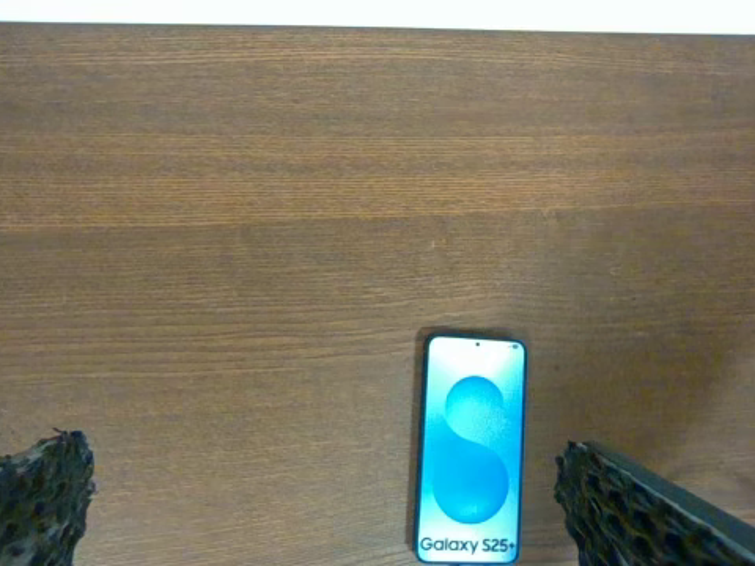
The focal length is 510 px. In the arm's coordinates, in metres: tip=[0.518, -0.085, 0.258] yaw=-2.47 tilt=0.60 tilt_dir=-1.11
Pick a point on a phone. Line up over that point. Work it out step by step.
Phone: at (467, 518)
Spot straight below the gripper: (278, 379)
Gap right in the picture ≈ 0.134 m
Gap up in the picture ≈ -0.096 m
Picture right, in the arm's axes = (cos(yaw), sin(yaw)) = (cos(-2.47), sin(-2.47)) = (-0.783, -0.622)
Picture up, in the arm's axes = (-sin(yaw), cos(yaw)) = (0.622, -0.783)
Move = gap right · picture right + gap up · picture up = 0.134 · (-0.783, -0.622) + (-0.096) · (0.622, -0.783) = (-0.165, -0.008) m
Target = tip + move = (0.518, -0.085) + (-0.165, -0.008) = (0.353, -0.093) m
Distance to move = √((-0.165)² + (-0.008)²) = 0.165 m
Lined up before moving (within 0.02 m)? 0.165 ≥ 0.02, so no
